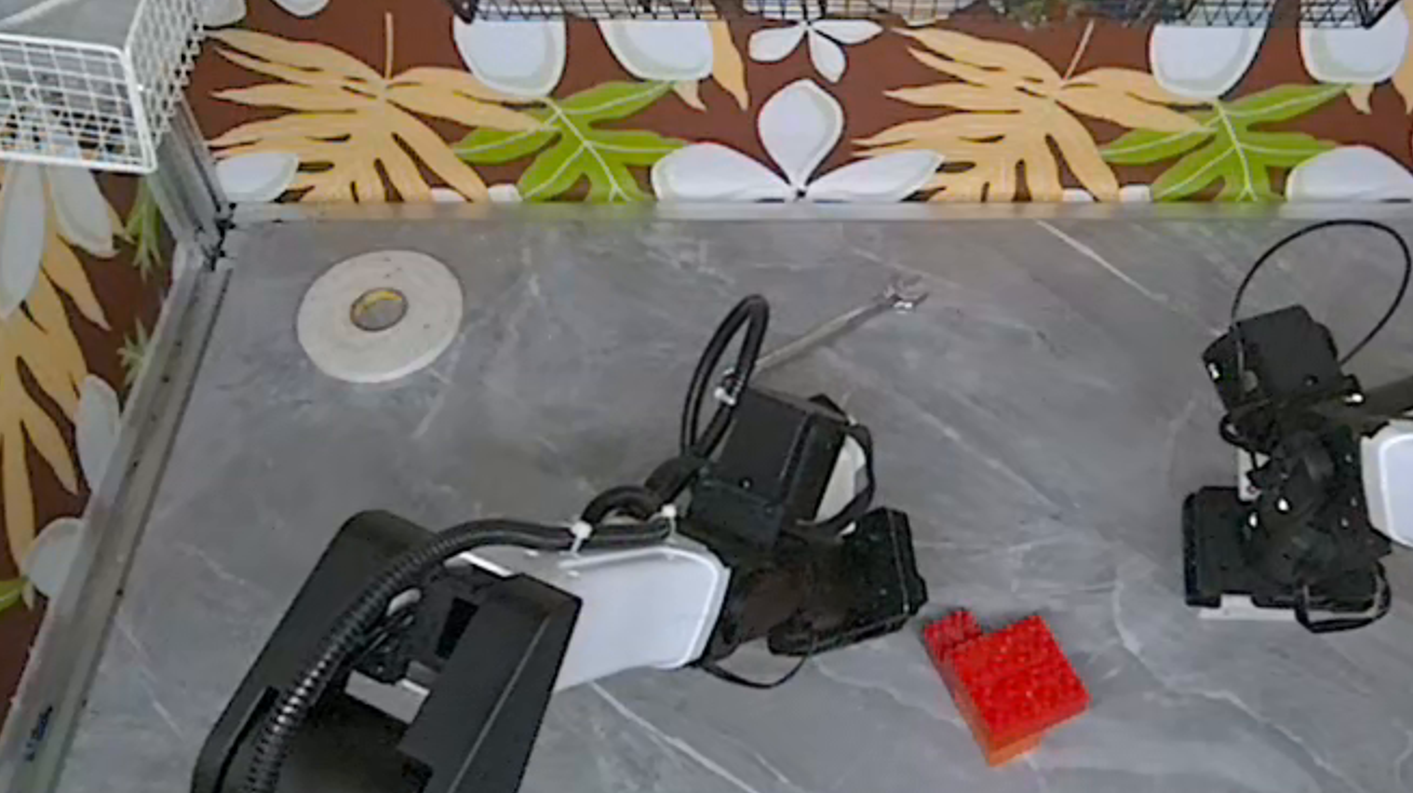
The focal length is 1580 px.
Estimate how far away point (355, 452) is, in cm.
109.4
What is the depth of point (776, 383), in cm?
112.5
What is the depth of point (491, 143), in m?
1.220
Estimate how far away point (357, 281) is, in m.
1.181
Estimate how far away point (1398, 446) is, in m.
0.713
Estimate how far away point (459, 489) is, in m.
1.068
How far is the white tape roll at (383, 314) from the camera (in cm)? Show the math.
Edges: (297, 314), (469, 314)
True span ≈ 12.7 cm
Apparent span = 469 - 297 = 172 px
Distance = focal length × true span / apparent span = 1580 × 12.7 / 172 = 116.7 cm
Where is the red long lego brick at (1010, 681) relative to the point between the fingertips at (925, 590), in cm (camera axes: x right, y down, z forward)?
4.9, 4.6, -6.0
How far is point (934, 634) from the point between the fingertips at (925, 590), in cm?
3.2
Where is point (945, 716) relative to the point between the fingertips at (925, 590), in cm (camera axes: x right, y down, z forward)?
1.1, 7.0, -4.5
